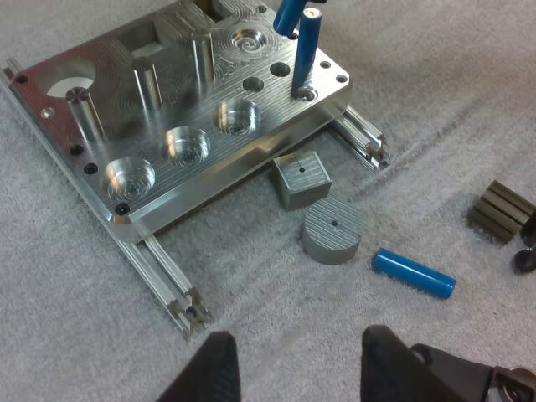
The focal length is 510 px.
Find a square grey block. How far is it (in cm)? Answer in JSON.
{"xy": [301, 177], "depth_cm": 41.8}
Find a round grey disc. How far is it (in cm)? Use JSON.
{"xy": [332, 230], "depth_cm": 39.5}
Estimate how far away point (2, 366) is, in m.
0.355
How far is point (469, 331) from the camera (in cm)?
38.9
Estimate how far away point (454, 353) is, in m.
0.380
